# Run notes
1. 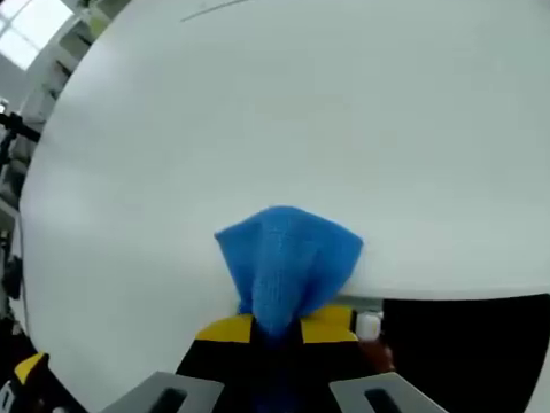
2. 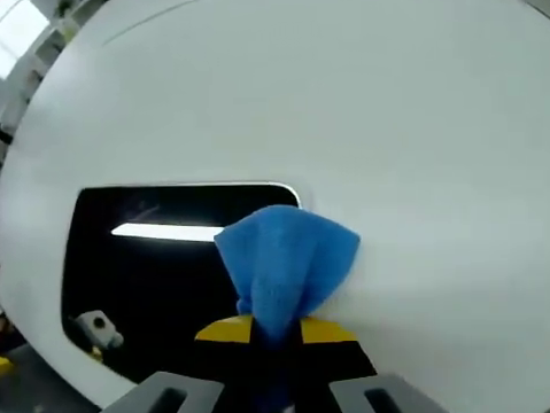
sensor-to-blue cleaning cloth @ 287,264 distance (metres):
0.10
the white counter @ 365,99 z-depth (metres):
0.16
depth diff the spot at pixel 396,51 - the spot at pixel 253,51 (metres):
-0.03
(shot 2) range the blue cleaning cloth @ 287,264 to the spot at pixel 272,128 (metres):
0.11
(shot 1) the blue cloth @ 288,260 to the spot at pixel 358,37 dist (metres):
0.21
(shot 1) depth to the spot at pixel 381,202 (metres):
0.14
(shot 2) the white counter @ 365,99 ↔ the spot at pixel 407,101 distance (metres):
0.03
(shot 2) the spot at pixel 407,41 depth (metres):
0.17
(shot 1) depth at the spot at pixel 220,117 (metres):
0.19
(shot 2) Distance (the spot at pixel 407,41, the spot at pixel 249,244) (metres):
0.24
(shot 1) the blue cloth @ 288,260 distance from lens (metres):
0.10
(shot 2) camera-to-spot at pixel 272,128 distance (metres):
0.17
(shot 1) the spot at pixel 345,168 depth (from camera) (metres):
0.15
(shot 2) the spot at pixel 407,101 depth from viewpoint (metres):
0.15
